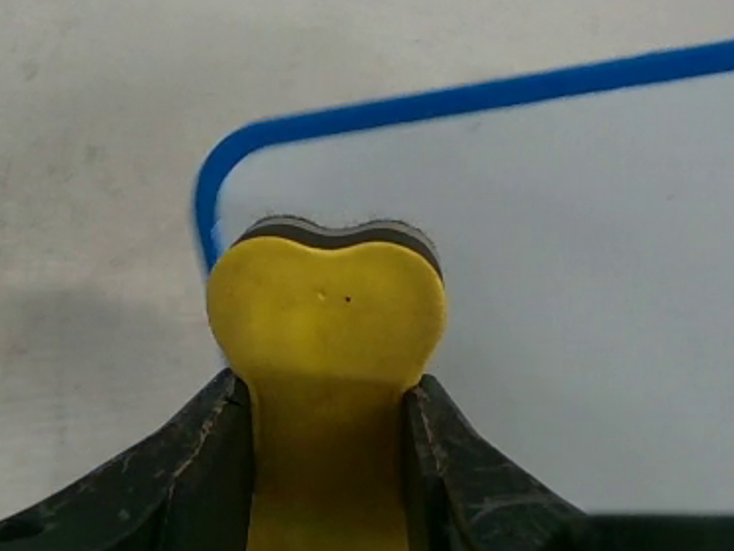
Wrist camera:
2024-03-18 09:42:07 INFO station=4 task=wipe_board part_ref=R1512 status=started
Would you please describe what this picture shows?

A dark two-fingered gripper is holding a yellow object with a grey layer beneath it, near the rounded corner of a white board with a blue edge.

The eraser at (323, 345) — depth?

12.8 cm

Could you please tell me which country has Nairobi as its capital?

Nairobi is the capital of Kenya.

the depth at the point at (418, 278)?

12.6 cm

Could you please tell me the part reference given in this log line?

The part reference is R1512.

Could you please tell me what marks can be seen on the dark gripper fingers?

The dark gripper fingers have pale scuffs and scratches on them.

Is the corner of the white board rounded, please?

Yes, the visible corner of the white board is rounded.

